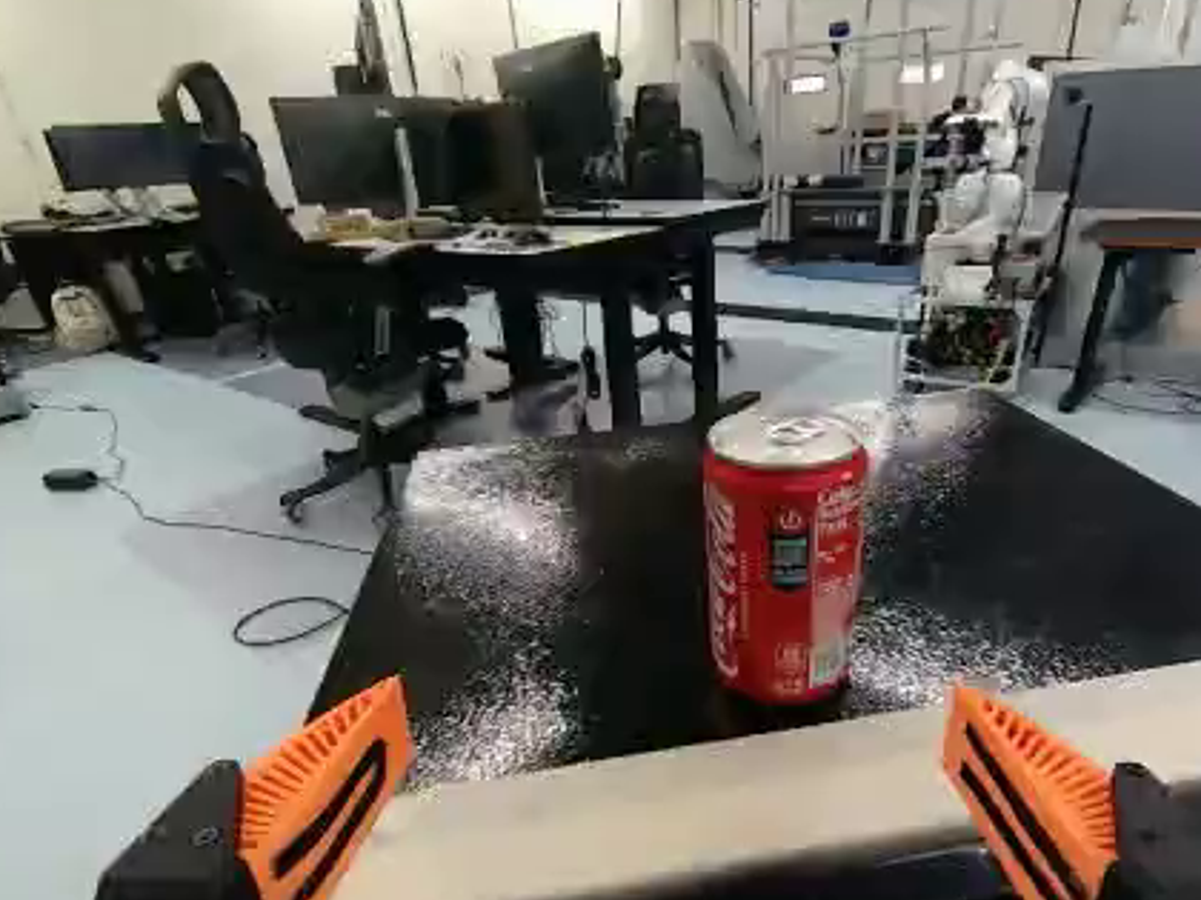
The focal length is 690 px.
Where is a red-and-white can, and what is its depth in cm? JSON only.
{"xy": [782, 472], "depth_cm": 22.8}
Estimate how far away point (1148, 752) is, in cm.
24.0
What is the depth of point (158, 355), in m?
4.279
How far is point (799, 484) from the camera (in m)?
0.228
